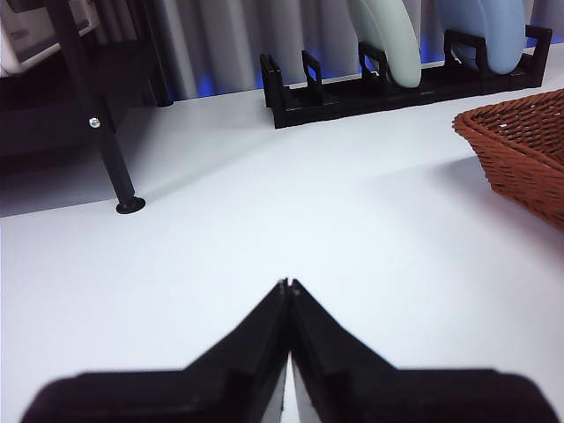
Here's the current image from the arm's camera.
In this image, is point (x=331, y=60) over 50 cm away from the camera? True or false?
True
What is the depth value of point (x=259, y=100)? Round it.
68 cm
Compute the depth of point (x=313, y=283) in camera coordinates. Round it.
29 cm
